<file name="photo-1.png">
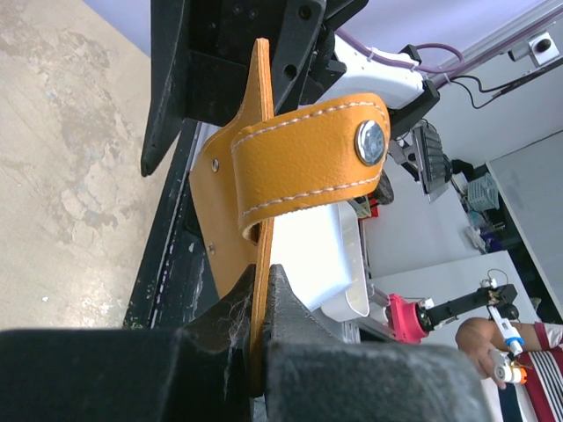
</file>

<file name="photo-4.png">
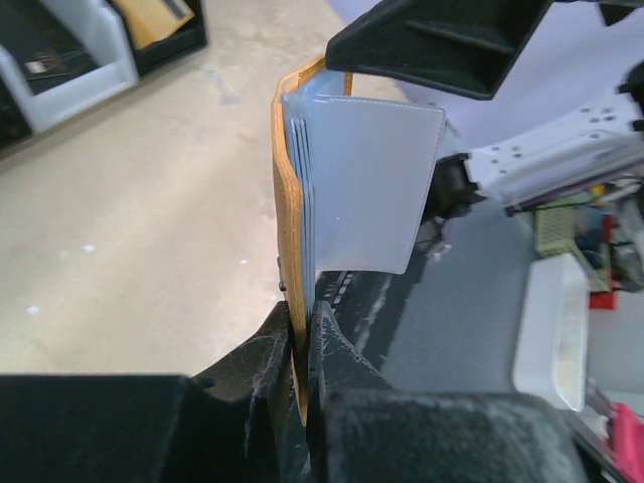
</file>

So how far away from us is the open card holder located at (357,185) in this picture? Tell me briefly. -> Roughly 0.183 m from the viewpoint.
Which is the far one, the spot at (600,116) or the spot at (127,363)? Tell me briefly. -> That would be the spot at (600,116).
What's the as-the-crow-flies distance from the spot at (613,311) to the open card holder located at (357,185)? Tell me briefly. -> 3.236 m
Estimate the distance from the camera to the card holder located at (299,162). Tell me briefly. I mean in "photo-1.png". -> It's about 0.091 m away.
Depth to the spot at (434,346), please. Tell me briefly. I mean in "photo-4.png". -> Depth: 0.634 m.
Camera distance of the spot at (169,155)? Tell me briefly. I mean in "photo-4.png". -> Roughly 0.456 m.
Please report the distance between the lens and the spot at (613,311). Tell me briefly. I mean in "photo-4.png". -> Approximately 2.696 m.
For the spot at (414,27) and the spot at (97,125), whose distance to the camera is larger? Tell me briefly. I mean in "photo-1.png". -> I think the spot at (414,27).
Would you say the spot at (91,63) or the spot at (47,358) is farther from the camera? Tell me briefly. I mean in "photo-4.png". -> The spot at (91,63) is the more distant one.
